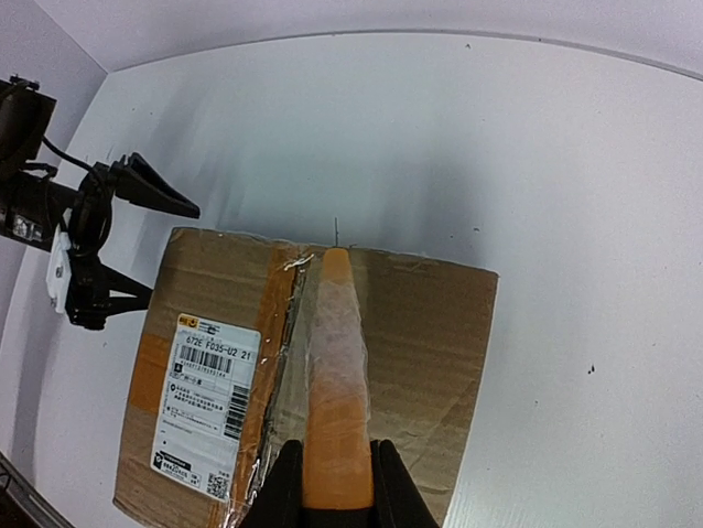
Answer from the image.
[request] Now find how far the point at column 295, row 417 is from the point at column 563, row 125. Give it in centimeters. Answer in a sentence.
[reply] Measured in 3D, the distance from the point at column 563, row 125 to the point at column 295, row 417 is 36.2 centimetres.
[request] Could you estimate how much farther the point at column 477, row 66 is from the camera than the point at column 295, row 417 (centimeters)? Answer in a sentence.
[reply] The distance from the camera to the point at column 477, row 66 exceeds that to the point at column 295, row 417 by 13.8 centimetres.
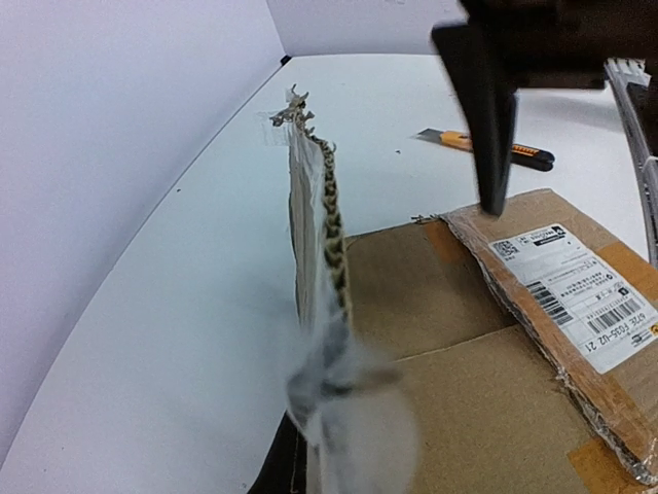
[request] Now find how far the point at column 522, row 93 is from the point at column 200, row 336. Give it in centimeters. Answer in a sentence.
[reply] Measured in 3D, the distance from the point at column 200, row 336 to the point at column 522, row 93 is 60.7 centimetres.
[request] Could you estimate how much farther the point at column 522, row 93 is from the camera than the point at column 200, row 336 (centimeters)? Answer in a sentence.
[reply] The distance from the camera to the point at column 522, row 93 exceeds that to the point at column 200, row 336 by 10.7 centimetres.
